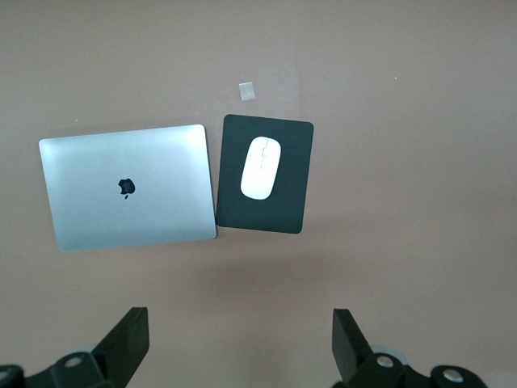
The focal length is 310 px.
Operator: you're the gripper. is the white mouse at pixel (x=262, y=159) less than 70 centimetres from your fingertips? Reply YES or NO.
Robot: YES
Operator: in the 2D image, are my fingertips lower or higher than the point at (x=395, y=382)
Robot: higher
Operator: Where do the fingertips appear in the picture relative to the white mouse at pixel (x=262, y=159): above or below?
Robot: below
